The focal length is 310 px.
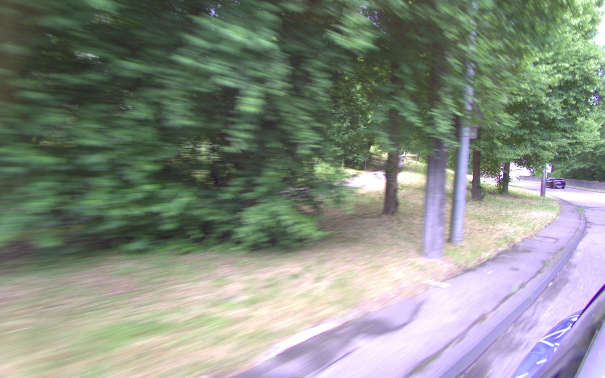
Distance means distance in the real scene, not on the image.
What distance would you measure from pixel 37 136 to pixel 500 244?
8.67m

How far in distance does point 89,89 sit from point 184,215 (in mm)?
2120

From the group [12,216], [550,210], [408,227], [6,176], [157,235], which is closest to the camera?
[6,176]

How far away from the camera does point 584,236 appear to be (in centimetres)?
916

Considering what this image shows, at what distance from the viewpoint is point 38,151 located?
3649 mm

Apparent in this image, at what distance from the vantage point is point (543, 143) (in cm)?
1382

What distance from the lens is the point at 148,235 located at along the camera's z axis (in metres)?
4.82

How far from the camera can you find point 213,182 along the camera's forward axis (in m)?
6.07

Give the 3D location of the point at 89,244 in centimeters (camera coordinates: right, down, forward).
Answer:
(-335, 91, 502)

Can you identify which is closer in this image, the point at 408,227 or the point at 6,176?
the point at 6,176

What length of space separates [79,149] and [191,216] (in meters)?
1.68

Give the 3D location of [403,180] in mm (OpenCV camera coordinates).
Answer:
(3146, -123, 9327)

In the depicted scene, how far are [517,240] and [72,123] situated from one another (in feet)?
30.1

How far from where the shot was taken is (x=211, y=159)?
6464 millimetres

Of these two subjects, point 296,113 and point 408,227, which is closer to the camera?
point 296,113

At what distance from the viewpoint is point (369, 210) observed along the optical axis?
1108cm

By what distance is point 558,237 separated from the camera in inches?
336

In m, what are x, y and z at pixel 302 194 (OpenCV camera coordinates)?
(0.08, 0.15, 5.48)

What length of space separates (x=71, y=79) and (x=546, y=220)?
47.0ft

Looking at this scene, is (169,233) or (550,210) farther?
(550,210)

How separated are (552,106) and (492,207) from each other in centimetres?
460

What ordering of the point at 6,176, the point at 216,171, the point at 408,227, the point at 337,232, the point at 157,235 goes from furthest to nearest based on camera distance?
the point at 408,227 > the point at 337,232 > the point at 216,171 > the point at 157,235 > the point at 6,176

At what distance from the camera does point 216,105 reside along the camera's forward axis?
12.5 ft
